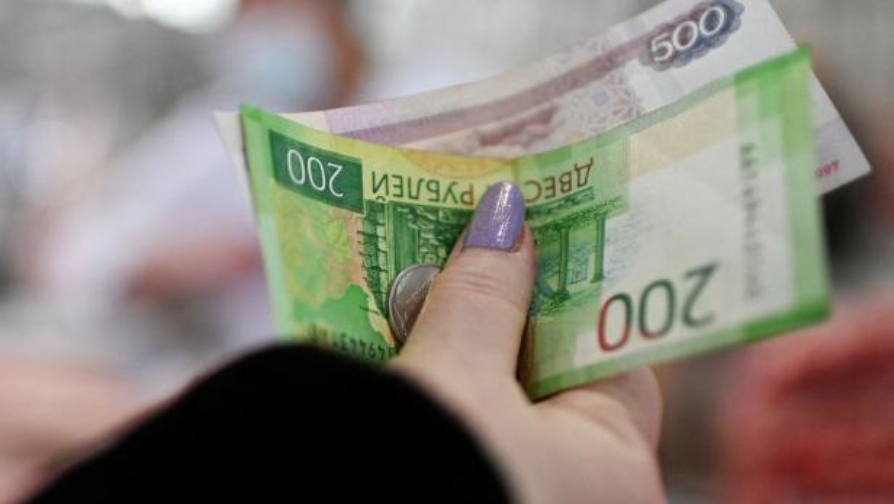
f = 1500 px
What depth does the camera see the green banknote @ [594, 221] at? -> Approx. 38.5 cm.
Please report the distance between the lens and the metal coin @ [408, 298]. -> Approx. 39.1 cm.
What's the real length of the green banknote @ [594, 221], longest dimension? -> Approx. 13.8 cm.
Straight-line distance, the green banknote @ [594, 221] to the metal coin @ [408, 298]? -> Approx. 5.2 cm.
